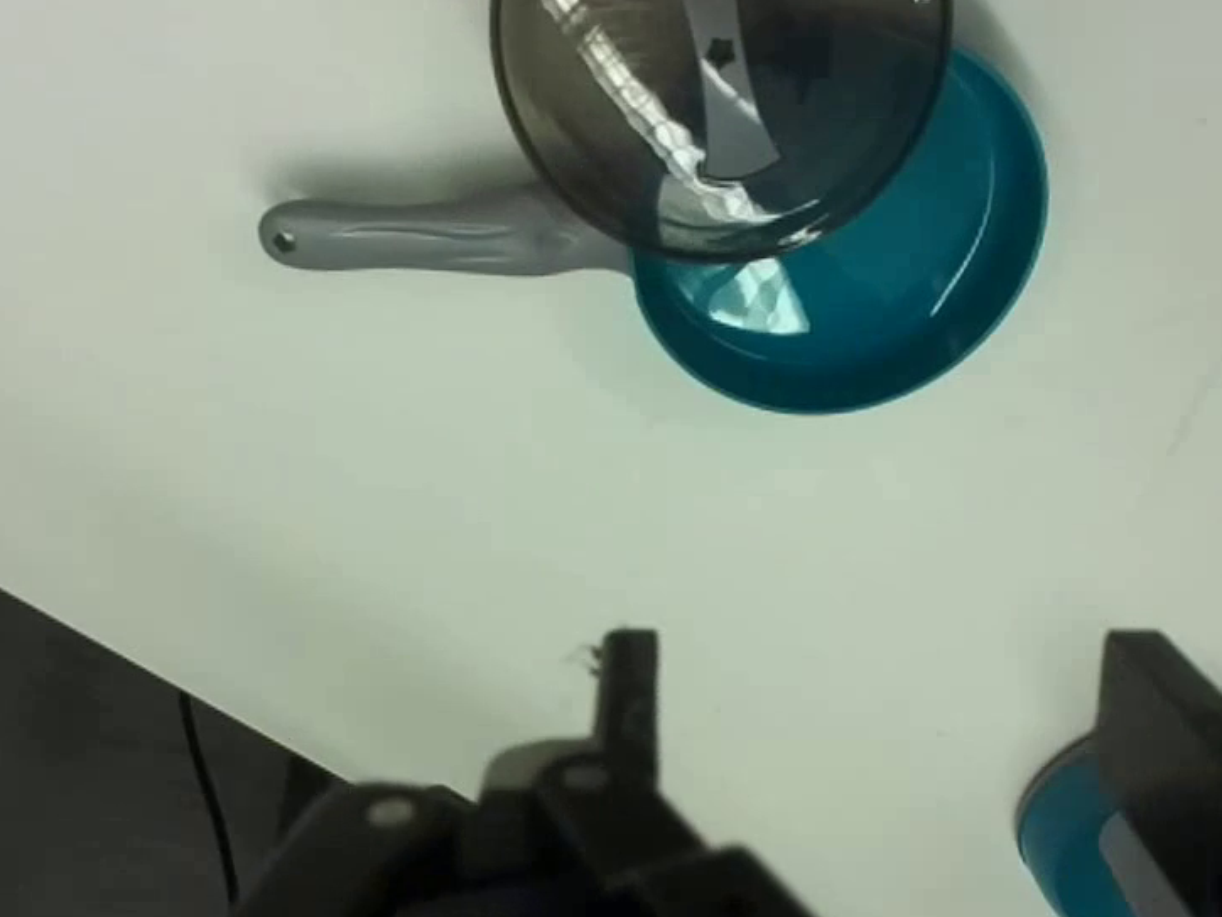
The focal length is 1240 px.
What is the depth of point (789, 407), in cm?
38.5
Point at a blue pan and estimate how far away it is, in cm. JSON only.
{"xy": [910, 309], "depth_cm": 38.4}
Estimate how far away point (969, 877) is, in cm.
59.9
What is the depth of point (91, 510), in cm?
41.8
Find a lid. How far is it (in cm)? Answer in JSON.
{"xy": [811, 100], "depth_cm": 31.5}
